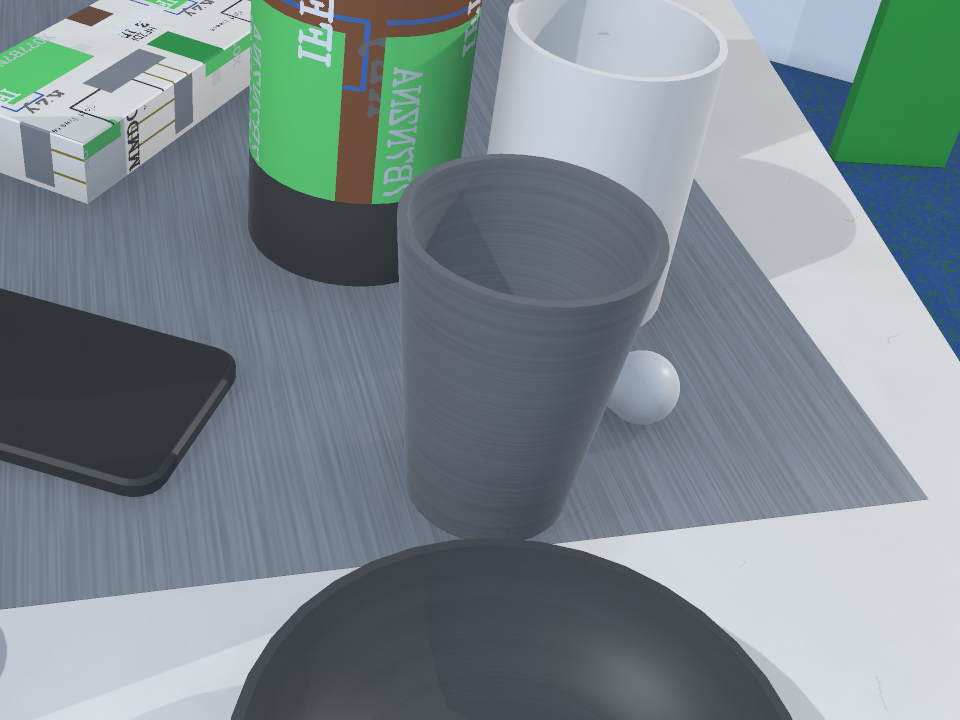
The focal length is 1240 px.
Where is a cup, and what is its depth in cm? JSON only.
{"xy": [507, 356], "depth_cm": 34.8}
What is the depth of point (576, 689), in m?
0.360
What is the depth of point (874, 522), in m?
0.442
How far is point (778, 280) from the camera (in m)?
0.556
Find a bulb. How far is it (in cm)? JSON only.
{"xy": [645, 388], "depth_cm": 44.8}
